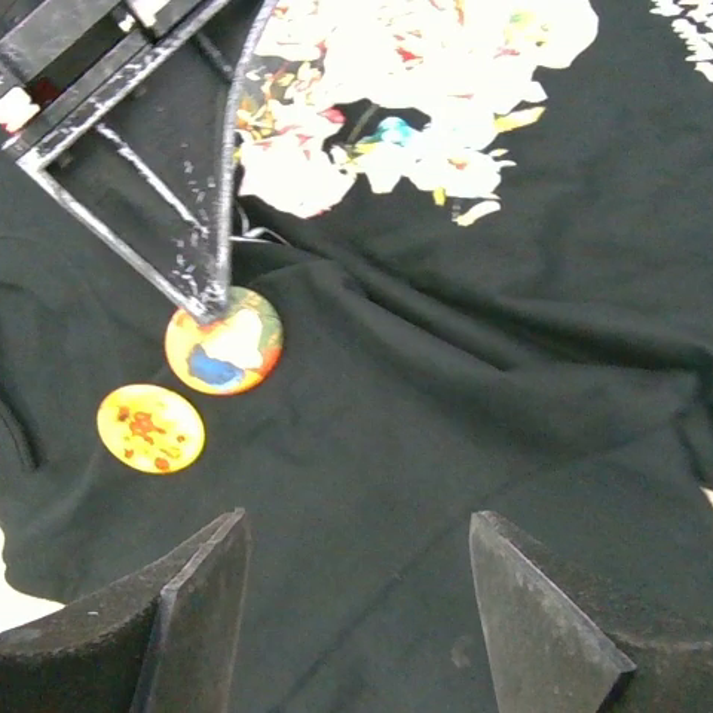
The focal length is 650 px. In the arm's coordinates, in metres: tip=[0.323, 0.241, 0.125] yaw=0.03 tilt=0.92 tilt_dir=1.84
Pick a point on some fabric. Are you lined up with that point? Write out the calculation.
Fabric: pixel (502, 342)
Going straight down, the gripper lands at: (443, 498)
Offset right in the image: about 0.026 m
Offset up in the image: about 0.058 m
Image right, in the arm's axes = (cos(yaw), sin(yaw)) = (cos(0.03), sin(0.03)) = (1.000, 0.030)
Image up, in the arm's axes = (-sin(yaw), cos(yaw)) = (-0.030, 1.000)
Move = offset right * image right + offset up * image up = 0.026 * (1.000, 0.030) + 0.058 * (-0.030, 1.000) = (0.024, 0.059) m
Goal = tip + move = (0.323, 0.241) + (0.024, 0.059) = (0.347, 0.300) m
Length of the move = sqrt(0.024^2 + 0.059^2) = 0.064 m
Lined up (within 0.02 m)? 0.064 >= 0.02, so no
